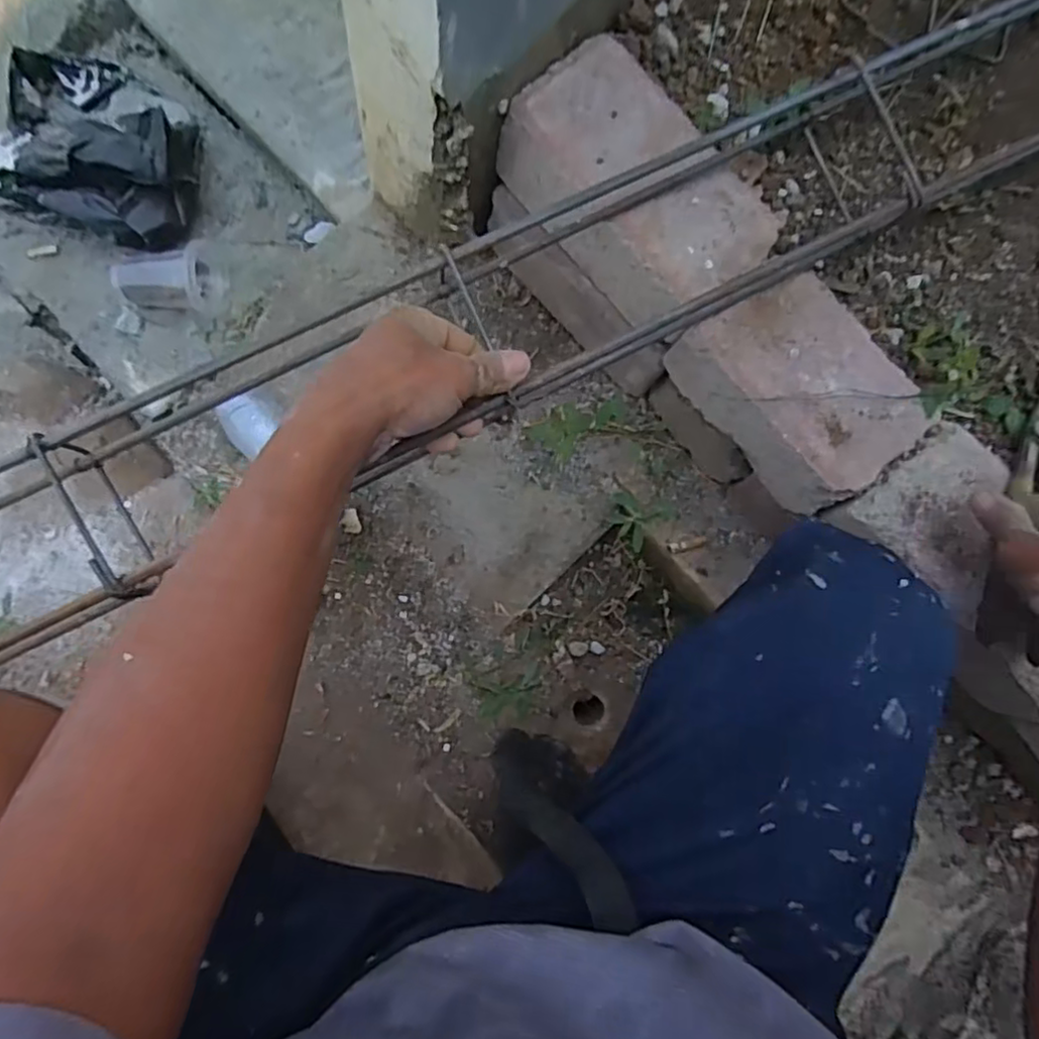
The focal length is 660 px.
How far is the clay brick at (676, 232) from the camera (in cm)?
50.6
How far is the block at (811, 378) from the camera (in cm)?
50.8
